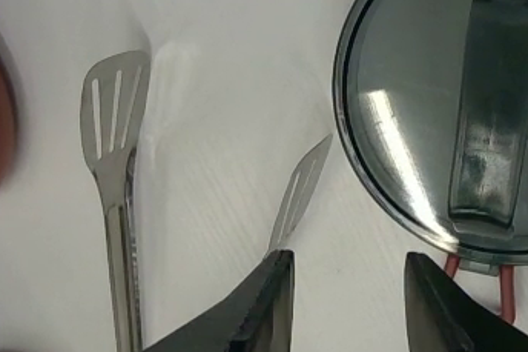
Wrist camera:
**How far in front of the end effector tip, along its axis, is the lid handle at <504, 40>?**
0.079 m.

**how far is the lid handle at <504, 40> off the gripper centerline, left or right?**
0.050 m right.

